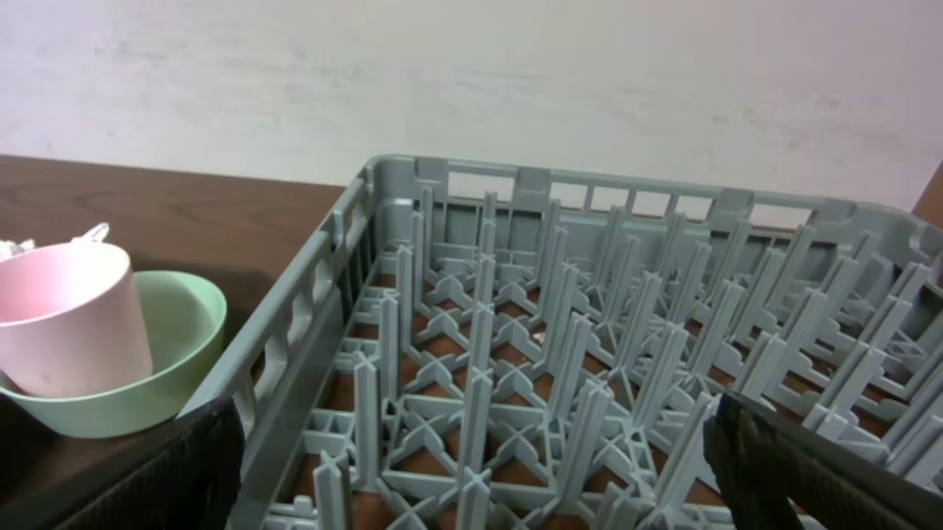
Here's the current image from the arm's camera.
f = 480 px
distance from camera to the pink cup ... 23.7 centimeters
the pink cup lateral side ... Left
